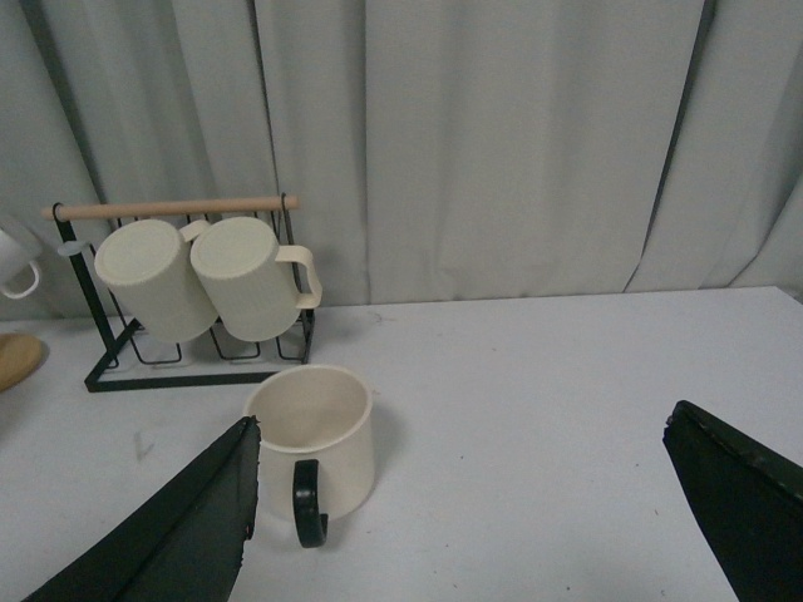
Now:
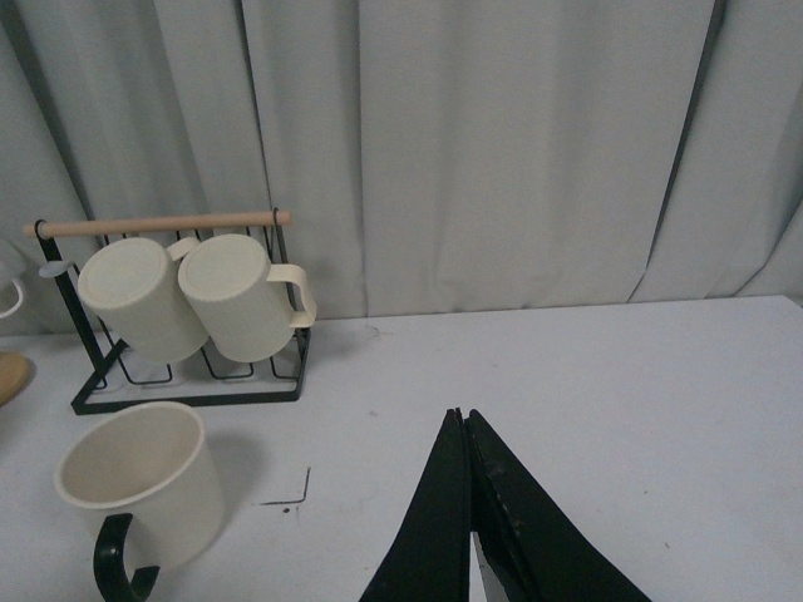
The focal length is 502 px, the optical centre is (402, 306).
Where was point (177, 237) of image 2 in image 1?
[188, 221]
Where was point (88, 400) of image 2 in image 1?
[100, 379]
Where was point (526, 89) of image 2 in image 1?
[524, 82]
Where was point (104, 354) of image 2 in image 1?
[116, 335]
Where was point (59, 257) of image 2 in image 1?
[75, 239]
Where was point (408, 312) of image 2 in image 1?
[410, 300]
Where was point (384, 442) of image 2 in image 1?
[386, 418]
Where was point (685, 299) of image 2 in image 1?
[679, 289]
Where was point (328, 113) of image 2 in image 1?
[334, 103]
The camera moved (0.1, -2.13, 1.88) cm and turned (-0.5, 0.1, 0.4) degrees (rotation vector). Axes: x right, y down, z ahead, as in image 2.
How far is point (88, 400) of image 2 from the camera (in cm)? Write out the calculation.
In image 1: (100, 379)
Lens distortion: small
Corrected for the turn = (100, 379) rotated by (0.5, -0.1, -0.4) degrees = (100, 377)
Disparity in y = 377 − 400 = -23 px
Pixels from centre = 377 − 306 = 71 px
Depth = (focal length × move down − pixels from centre × move ahead) ÷ disparity = (502 × (-2.13) − 71 × 1.88) ÷ (-23) = (-1069.26 − 133.48) ÷ (-23) = -1202.74 ÷ (-23) = 52.3 cm
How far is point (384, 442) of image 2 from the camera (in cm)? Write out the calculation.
In image 1: (386, 418)
Lens distortion: small
Corrected for the turn = (386, 418) rotated by (0.5, -0.1, -0.4) degrees = (386, 414)
Disparity in y = 414 − 442 = -28 px
Pixels from centre = 414 − 306 = 108 px
Depth = (focal length × move down − pixels from centre × move ahead) ÷ disparity = (502 × (-2.13) − 108 × 1.88) ÷ (-28) = (-1069.26 − 203.04) ÷ (-28) = -1272.3 ÷ (-28) = 45.4 cm
